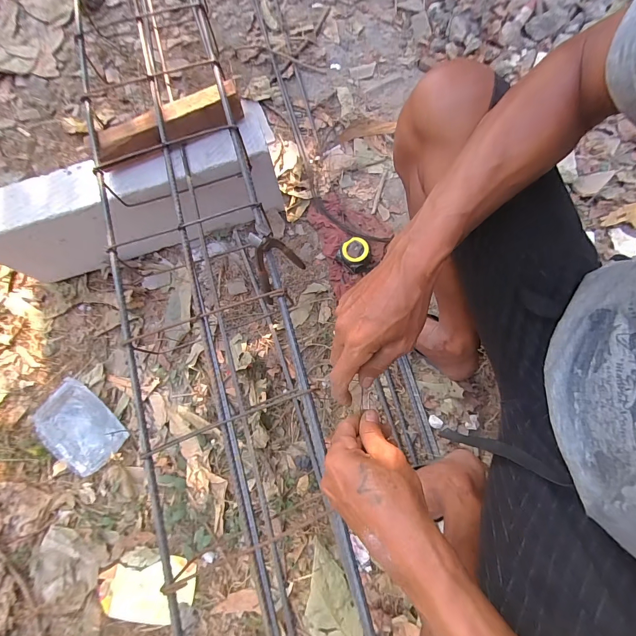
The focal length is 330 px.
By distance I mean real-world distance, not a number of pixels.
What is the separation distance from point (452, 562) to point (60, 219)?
0.75 meters

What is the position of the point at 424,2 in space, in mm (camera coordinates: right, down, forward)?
(289, -859, 899)

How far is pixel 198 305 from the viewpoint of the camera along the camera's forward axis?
47.4 cm

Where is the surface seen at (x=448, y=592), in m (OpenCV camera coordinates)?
(0.091, 0.191, 0.230)

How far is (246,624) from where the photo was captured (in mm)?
592

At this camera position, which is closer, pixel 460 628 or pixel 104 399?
pixel 460 628

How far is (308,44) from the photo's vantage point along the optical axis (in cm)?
90.0

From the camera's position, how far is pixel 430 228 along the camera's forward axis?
31.3 centimetres

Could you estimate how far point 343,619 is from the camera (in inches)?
23.06

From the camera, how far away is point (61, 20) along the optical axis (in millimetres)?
881

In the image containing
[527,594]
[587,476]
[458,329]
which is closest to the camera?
[527,594]

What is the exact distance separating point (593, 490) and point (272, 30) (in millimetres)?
1192

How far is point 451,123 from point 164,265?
0.65 m

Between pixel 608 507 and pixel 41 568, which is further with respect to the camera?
pixel 41 568

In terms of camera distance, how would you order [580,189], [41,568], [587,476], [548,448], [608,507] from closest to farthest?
1. [608,507]
2. [587,476]
3. [548,448]
4. [41,568]
5. [580,189]

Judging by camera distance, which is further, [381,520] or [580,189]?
[580,189]

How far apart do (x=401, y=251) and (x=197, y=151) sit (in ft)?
1.57

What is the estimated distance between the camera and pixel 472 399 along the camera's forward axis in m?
0.66

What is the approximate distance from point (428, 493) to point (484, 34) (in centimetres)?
109.3

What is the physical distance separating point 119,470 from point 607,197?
119.1cm

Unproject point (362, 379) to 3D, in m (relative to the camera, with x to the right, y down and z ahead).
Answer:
(0.048, 0.066, 0.356)

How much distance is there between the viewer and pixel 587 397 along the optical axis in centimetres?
33.3

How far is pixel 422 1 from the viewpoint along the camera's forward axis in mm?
906
